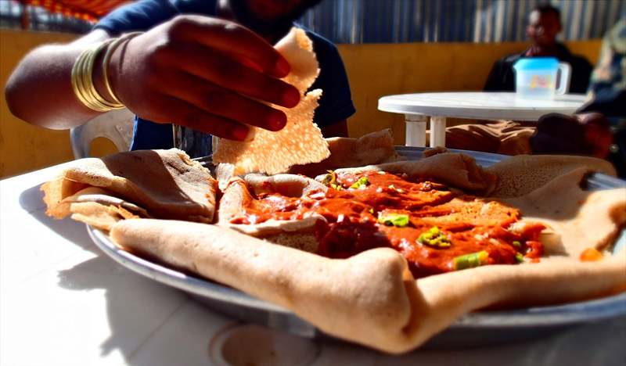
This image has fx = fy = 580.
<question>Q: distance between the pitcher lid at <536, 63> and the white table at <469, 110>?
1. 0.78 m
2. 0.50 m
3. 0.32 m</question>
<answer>2</answer>
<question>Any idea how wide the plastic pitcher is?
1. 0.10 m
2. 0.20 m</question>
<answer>2</answer>
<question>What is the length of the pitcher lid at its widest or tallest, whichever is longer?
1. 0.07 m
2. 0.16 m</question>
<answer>2</answer>
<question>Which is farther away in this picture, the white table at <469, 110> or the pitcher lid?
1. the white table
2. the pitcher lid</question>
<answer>2</answer>
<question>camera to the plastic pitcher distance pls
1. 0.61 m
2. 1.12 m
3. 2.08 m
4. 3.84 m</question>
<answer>3</answer>
